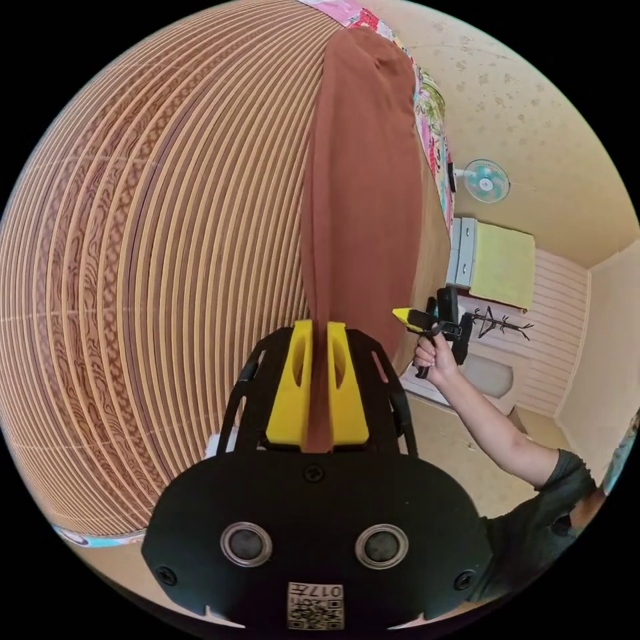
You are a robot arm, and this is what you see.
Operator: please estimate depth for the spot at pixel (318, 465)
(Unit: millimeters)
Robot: 48
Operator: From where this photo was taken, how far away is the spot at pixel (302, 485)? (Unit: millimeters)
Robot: 42
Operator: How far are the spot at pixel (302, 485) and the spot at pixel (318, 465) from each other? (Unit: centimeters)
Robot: 0.8
